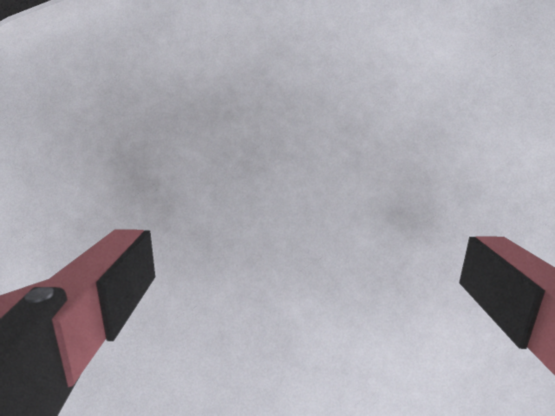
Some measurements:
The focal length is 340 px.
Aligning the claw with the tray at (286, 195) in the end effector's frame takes 0.006 meters to the left and 0.007 meters up.
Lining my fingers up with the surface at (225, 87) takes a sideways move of 0.033 meters to the left.
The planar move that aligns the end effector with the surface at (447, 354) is 0.055 meters to the right and 0.046 meters down.
